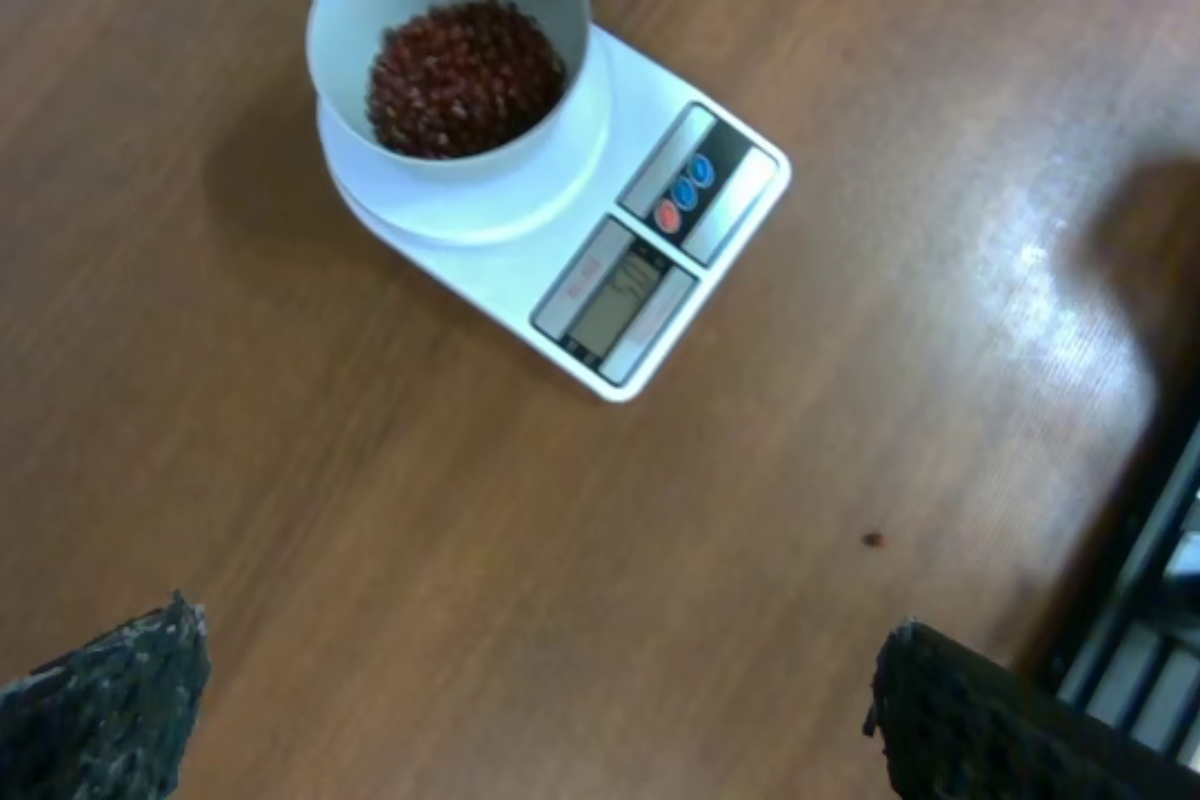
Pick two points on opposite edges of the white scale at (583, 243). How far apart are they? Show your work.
True span: about 15.2 cm
Edge pixels: (451, 287), (624, 45)
Span in the image = sqrt((624 - 451)^2 + (287 - 45)^2) = 297 px
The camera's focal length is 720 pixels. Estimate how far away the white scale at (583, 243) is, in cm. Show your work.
Distance = focal length * true span / span in the image = 720 * 15.2 / 297 = 36.8 cm
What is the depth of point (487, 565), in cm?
35.1
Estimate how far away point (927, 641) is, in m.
0.09
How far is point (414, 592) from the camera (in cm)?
35.0
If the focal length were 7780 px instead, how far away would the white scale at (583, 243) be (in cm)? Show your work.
Distance = focal length * true span / span in the image = 7780 * 15.2 / 297 = 398.2 cm
